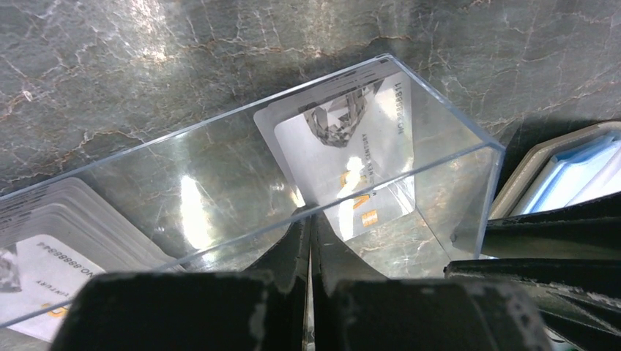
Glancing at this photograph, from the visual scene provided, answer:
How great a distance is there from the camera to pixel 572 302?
0.103m

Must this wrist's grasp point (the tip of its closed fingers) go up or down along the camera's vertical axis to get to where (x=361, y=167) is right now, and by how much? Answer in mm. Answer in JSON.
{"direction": "up", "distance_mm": 23}

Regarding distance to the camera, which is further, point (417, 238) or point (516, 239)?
point (417, 238)

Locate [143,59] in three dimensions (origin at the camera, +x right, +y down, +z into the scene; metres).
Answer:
(-0.057, -0.039, 0.104)

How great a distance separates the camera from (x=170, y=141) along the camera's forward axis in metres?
0.126

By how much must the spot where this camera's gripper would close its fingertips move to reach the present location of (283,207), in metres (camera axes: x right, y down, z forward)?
(-0.015, -0.002, 0.019)

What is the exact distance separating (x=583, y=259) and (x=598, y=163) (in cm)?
12.3

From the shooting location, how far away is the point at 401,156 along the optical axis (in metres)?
0.142

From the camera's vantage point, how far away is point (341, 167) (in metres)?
0.137

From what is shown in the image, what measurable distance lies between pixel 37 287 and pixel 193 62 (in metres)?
0.109

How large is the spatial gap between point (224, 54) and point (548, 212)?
0.125m

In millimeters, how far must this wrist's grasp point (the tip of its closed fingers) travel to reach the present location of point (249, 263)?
69

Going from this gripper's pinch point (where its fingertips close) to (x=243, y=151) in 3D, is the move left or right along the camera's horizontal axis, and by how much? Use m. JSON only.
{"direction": "left", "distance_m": 0.029}

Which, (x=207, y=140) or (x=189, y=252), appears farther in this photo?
(x=189, y=252)

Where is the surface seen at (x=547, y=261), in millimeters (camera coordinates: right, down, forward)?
(74, 27, 101)

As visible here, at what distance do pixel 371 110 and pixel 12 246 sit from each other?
13.7 centimetres

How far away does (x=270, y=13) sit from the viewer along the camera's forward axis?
0.343 ft

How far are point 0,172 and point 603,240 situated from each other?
0.208 metres

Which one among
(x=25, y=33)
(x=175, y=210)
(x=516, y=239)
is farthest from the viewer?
(x=175, y=210)

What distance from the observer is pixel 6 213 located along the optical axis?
11.8cm

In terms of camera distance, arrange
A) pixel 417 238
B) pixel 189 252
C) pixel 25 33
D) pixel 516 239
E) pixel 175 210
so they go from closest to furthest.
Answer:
pixel 25 33
pixel 516 239
pixel 175 210
pixel 189 252
pixel 417 238

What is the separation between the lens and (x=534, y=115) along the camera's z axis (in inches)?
6.61

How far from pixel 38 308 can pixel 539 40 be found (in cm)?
24.3

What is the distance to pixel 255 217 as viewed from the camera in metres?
0.168

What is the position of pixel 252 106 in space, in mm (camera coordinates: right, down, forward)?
(-25, -28, 125)

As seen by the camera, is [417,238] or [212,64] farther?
[417,238]

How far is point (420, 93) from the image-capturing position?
0.125 metres
